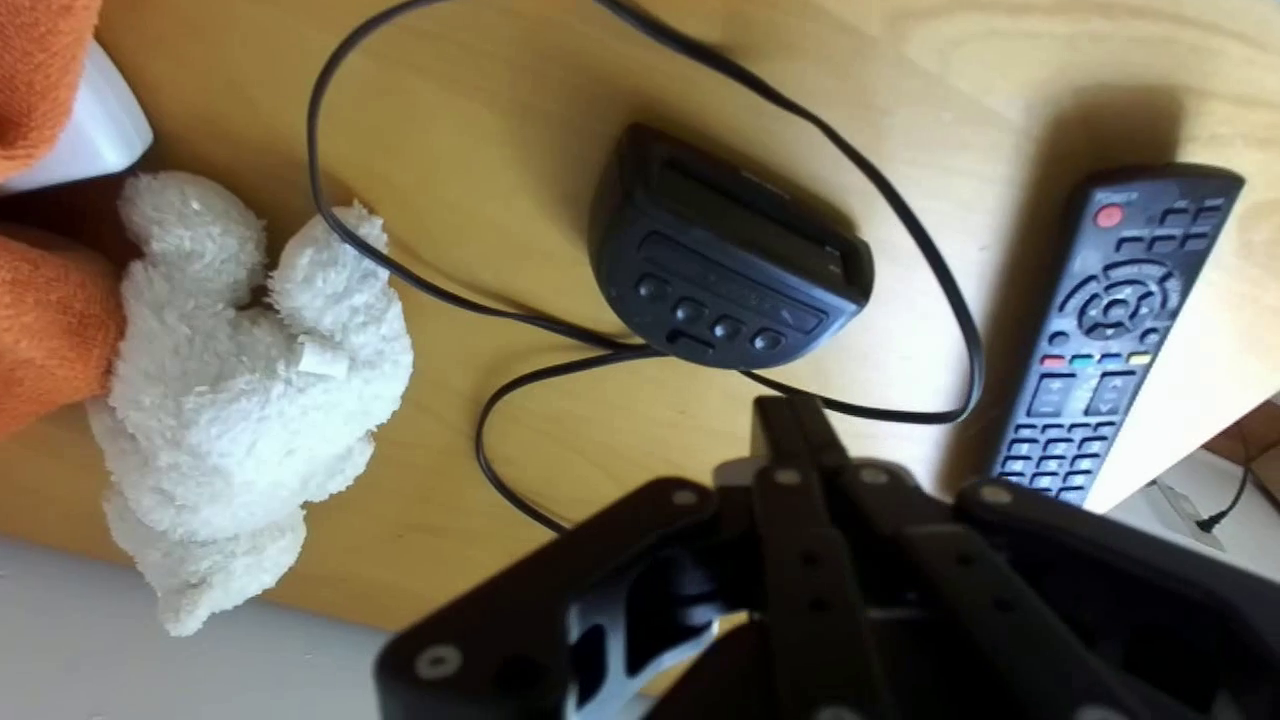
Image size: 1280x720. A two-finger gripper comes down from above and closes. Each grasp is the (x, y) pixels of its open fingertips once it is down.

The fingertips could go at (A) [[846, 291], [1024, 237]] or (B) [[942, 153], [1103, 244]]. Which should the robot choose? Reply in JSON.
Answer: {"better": "A", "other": "misses"}

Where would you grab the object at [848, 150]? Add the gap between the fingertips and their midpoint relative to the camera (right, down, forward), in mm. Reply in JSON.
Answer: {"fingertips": [[883, 270], [976, 239]], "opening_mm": 29, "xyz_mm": [90, -34, 230]}

